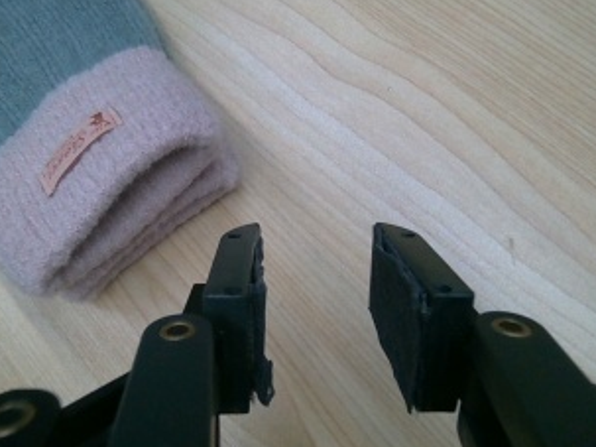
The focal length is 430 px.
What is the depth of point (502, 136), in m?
0.168
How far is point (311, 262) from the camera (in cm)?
15.7
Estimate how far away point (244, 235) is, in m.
0.097
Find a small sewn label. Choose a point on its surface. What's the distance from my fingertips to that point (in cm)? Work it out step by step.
Where the fingertips would meet: pixel (314, 253), depth ~ 11.2 cm
Small sewn label: pixel (103, 121), depth ~ 13.1 cm
Ahead = object depth - fingertip depth = 13.1 - 11.2 = 1.9 cm
Right of the fingertips ~ -6.3 cm
Down from the fingertips ~ -3.9 cm
Straight-line distance = sqrt(ahead**2 + right**2 + down**2) = sqrt(1.9**2 + (-6.3)**2 + (-3.9)**2) = 7.6 cm
